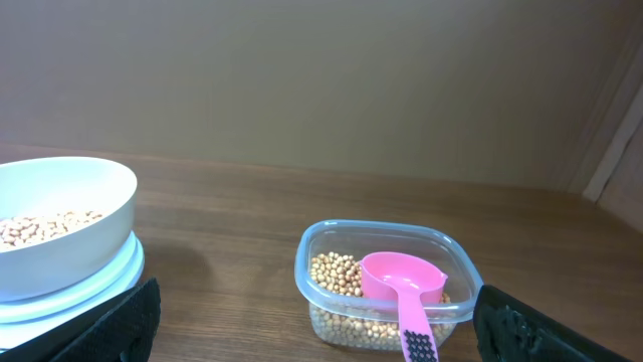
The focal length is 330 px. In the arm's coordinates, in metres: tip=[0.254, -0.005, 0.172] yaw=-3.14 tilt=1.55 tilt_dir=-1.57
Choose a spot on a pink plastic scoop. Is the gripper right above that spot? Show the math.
Pink plastic scoop: pixel (403, 278)
Spot straight below the gripper: below the image
Offset right in the image ≈ 0.094 m
Offset up in the image ≈ 0.173 m
Image right, in the arm's axes = (cos(yaw), sin(yaw)) = (cos(-3.14), sin(-3.14)) = (-1.000, -0.002)
Image up, in the arm's axes = (-sin(yaw), cos(yaw)) = (0.002, -1.000)
Move = offset right × image right + offset up × image up = 0.094 × (-1.000, -0.002) + 0.173 × (0.002, -1.000) = (-0.094, -0.173) m
New position = tip + move = (0.254, -0.005) + (-0.094, -0.173) = (0.160, -0.178) m
Length of the move = √((-0.094)² + (-0.173)²) = 0.197 m
Lined up (within 0.02 m)? 0.197 ≥ 0.02, so no
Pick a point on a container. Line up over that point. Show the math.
Container: pixel (354, 237)
Spot straight below the gripper: below the image
Offset right in the image ≈ 0.047 m
Offset up in the image ≈ 0.214 m
Image right, in the arm's axes = (cos(yaw), sin(yaw)) = (cos(-3.14), sin(-3.14)) = (-1.000, -0.002)
Image up, in the arm's axes = (-sin(yaw), cos(yaw)) = (0.002, -1.000)
Move = offset right × image right + offset up × image up = 0.047 × (-1.000, -0.002) + 0.214 × (0.002, -1.000) = (-0.047, -0.214) m
New position = tip + move = (0.254, -0.005) + (-0.047, -0.214) = (0.207, -0.219) m
Length of the move = √((-0.047)² + (-0.214)²) = 0.219 m
Lined up to begin with (within 0.02 m)? 0.219 ≥ 0.02, so no
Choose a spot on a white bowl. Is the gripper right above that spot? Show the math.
White bowl: pixel (52, 185)
Spot straight below the gripper: below the image
Offset right in the image ≈ -0.278 m
Offset up in the image ≈ 0.235 m
Image right, in the arm's axes = (cos(yaw), sin(yaw)) = (cos(-3.14), sin(-3.14)) = (-1.000, -0.002)
Image up, in the arm's axes = (-sin(yaw), cos(yaw)) = (0.002, -1.000)
Move = offset right × image right + offset up × image up = -0.278 × (-1.000, -0.002) + 0.235 × (0.002, -1.000) = (0.278, -0.234) m
New position = tip + move = (0.254, -0.005) + (0.278, -0.234) = (0.532, -0.239) m
Length of the move = √(0.278² + (-0.234)²) = 0.363 m
Lined up (within 0.02 m)? 0.363 ≥ 0.02, so no
